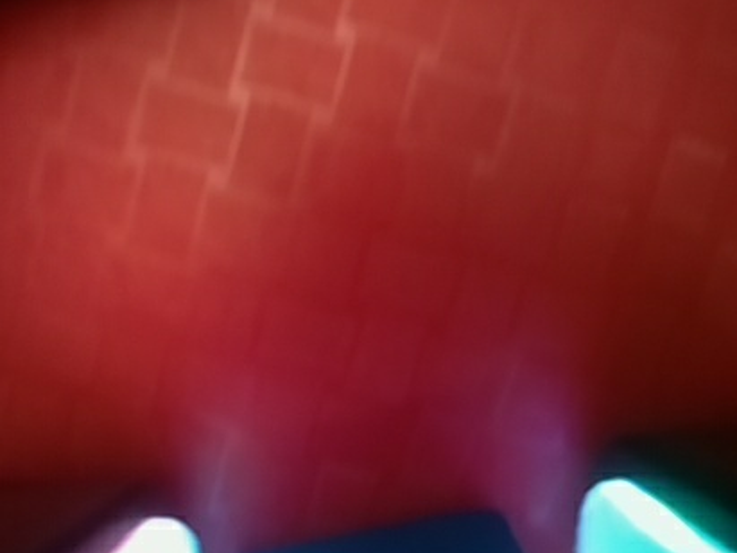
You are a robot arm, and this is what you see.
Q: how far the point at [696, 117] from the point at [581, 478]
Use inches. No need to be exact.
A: around 2 inches
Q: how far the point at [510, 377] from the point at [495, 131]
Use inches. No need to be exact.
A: around 1 inch
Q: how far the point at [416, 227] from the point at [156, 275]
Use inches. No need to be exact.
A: around 1 inch
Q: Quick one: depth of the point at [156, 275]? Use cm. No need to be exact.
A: around 7 centimetres
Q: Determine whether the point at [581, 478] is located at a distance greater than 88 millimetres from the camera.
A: no
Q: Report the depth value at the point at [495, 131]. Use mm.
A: around 66 millimetres
